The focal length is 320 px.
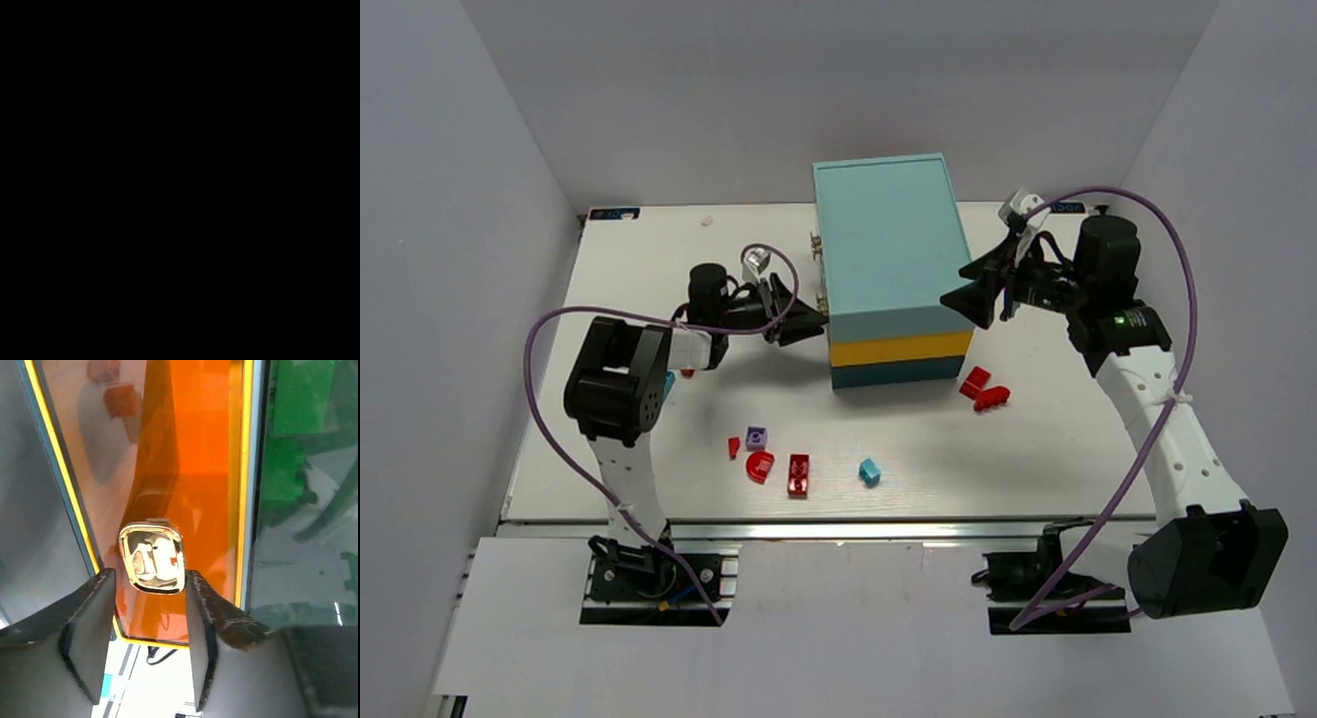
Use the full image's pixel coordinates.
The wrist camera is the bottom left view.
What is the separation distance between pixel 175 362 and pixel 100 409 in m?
0.031

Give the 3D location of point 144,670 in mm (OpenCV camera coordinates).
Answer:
(-61, 232, 550)

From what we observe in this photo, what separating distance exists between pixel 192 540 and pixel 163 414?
0.178 feet

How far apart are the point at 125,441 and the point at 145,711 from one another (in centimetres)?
56.2

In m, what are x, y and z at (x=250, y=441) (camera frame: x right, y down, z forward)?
(0.024, -0.033, 0.106)

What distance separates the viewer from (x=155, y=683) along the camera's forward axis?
62.9 centimetres

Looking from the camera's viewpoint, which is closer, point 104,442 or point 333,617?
point 104,442

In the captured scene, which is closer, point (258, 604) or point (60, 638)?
point (60, 638)

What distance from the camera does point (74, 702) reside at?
87mm

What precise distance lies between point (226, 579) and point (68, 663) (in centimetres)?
8.5

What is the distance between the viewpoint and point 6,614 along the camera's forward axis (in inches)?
7.93

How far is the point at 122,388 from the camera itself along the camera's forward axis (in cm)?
10.3

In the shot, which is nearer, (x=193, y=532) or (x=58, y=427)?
(x=58, y=427)

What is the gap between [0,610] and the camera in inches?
7.83

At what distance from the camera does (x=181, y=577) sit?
0.137 metres

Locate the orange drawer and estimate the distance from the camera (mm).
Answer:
(191, 449), 113 mm

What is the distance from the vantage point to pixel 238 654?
56 mm

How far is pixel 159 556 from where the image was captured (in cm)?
13.3
